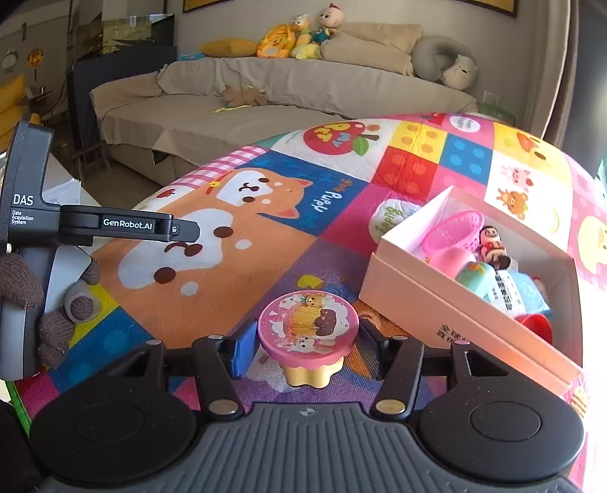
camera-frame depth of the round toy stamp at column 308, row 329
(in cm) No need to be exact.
It's 12 cm away.

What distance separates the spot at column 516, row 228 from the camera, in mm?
Maybe 281 mm.

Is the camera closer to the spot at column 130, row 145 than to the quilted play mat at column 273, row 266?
no

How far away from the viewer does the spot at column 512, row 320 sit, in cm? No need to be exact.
It's about 15 cm away.

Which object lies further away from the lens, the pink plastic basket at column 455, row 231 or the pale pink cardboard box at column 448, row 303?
The more distant is the pink plastic basket.

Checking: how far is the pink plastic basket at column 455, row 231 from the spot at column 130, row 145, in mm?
It's about 1732 mm.

